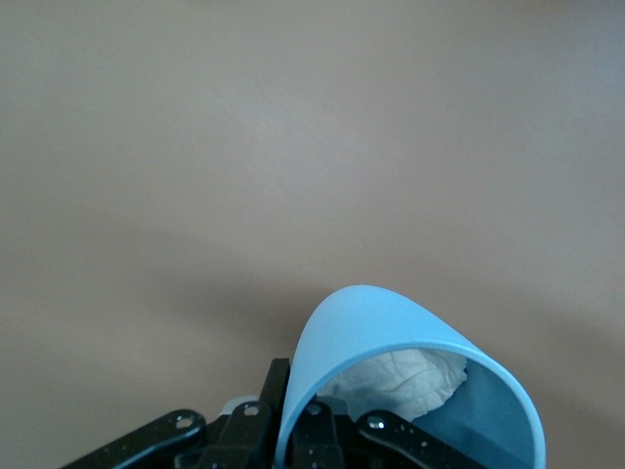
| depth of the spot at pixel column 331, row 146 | 0.308 meters. |
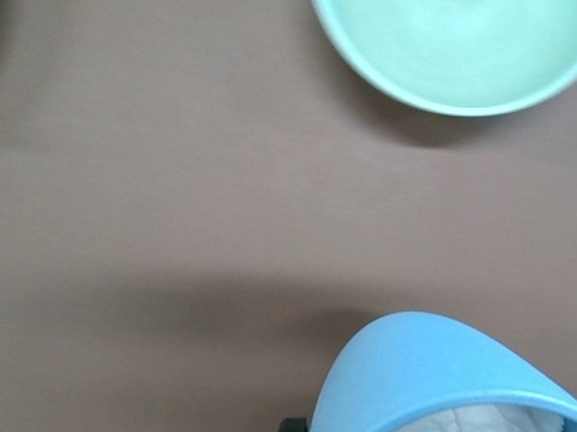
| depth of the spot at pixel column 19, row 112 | 0.287 meters. |
